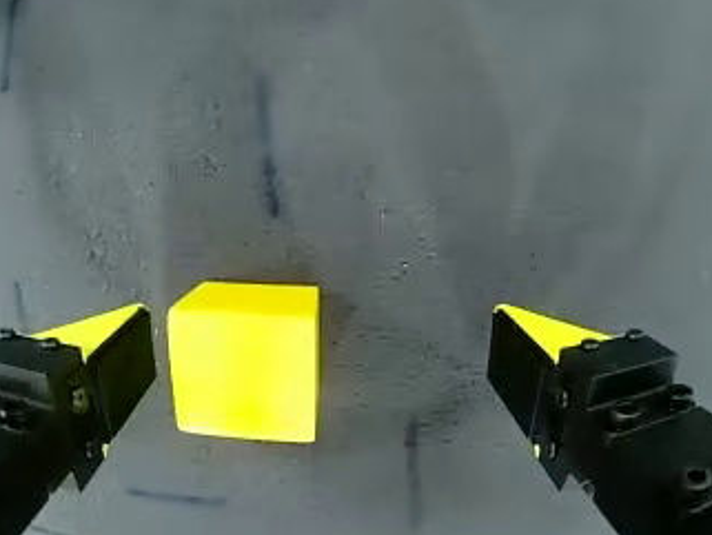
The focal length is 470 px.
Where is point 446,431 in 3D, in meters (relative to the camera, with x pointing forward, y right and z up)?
(0.133, 0.027, -0.050)

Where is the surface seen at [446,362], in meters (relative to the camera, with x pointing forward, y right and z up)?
(0.129, 0.025, -0.027)

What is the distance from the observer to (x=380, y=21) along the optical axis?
0.361 ft

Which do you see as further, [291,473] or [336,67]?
[291,473]

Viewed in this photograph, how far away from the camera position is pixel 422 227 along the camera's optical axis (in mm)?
121

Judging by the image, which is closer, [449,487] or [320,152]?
[320,152]

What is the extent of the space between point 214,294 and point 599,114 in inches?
4.54

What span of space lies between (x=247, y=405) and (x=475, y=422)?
7.1cm

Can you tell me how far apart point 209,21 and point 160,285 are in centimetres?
7.3

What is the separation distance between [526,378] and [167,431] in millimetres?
102

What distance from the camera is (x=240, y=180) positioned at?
0.116 m

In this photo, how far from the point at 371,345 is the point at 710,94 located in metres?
0.138

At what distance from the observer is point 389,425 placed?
13.2cm

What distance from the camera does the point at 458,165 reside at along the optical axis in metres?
0.118

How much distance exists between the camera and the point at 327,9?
0.357 ft

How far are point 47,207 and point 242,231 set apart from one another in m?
0.061

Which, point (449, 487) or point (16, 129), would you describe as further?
point (449, 487)

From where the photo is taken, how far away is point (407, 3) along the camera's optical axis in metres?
0.109

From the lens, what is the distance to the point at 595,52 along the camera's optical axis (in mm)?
114

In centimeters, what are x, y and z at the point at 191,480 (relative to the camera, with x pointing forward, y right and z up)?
(13.4, -5.0, -7.1)

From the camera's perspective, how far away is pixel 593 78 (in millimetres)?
115
